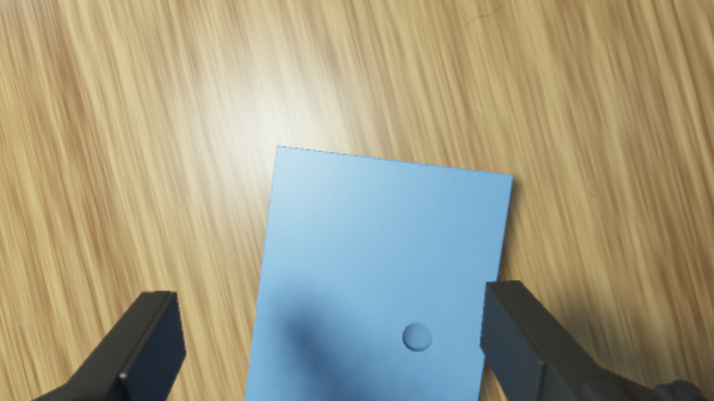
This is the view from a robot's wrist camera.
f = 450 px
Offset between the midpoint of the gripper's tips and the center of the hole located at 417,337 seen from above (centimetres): 3.4 cm
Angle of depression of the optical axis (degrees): 83 deg
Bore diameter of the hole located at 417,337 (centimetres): 1.2 cm
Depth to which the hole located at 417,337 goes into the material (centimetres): 0.4 cm
